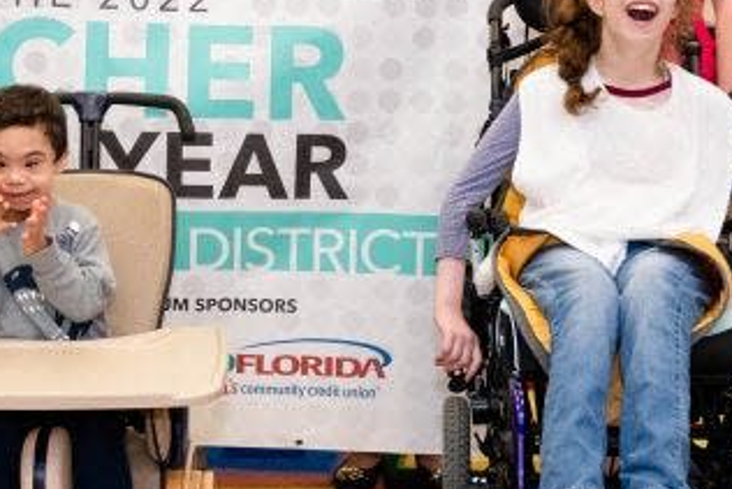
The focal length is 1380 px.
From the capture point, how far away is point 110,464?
2.10 meters

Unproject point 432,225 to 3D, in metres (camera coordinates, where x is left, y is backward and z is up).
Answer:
(-0.14, -3.14, 0.04)

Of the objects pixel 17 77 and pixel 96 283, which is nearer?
pixel 96 283

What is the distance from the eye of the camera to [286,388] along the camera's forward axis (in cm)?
314

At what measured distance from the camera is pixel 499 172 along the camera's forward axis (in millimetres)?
2597

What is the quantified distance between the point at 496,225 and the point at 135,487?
0.77 metres

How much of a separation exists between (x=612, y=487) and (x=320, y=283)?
3.25ft

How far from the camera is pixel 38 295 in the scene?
221 cm

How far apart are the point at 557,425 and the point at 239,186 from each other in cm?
115

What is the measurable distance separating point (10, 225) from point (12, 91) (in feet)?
0.77

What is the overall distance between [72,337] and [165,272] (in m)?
0.21

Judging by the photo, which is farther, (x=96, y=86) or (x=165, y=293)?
(x=96, y=86)

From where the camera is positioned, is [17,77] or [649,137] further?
[17,77]

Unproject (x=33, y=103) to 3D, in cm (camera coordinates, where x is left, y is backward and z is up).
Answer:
(54, -219, 23)

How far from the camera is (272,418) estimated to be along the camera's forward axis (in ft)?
10.3

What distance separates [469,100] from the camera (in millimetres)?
3130

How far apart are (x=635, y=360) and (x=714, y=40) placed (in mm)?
1217

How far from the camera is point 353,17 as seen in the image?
10.1ft

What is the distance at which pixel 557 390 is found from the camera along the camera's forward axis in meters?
2.22

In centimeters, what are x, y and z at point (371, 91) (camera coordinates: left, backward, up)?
(-1, -312, 34)

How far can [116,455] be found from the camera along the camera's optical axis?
6.93 ft
